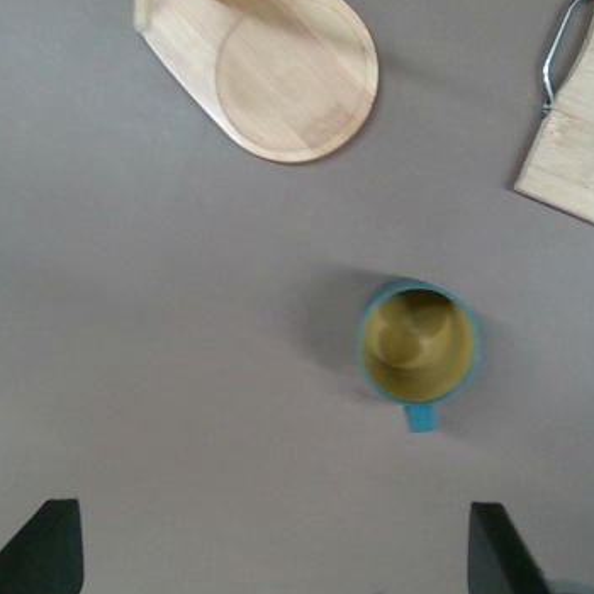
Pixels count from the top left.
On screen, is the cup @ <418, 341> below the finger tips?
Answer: no
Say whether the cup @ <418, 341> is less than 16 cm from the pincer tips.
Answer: no
